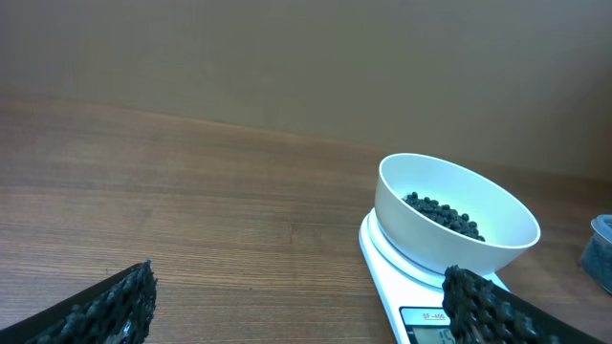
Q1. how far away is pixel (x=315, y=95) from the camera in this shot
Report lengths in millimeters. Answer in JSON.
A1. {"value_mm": 594}

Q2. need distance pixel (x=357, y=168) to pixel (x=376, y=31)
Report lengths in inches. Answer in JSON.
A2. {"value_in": 9.7}

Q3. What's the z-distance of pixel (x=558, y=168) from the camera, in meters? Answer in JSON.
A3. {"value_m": 0.776}

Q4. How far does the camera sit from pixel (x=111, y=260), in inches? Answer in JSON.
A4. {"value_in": 11.2}

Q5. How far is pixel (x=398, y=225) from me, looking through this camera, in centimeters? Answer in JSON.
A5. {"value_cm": 30.0}

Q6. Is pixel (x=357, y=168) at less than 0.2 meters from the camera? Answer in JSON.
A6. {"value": false}

